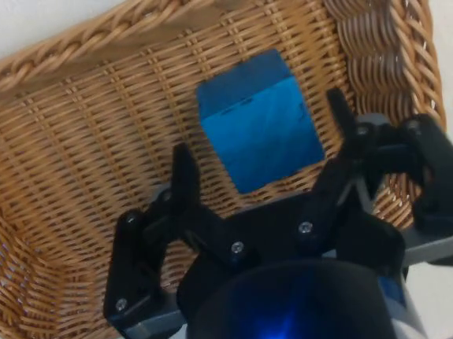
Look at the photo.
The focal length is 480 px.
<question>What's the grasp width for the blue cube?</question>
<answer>5.0 centimeters</answer>
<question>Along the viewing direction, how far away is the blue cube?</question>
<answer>23.8 centimeters</answer>
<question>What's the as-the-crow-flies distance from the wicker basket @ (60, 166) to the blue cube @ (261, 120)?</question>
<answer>14.0 centimeters</answer>
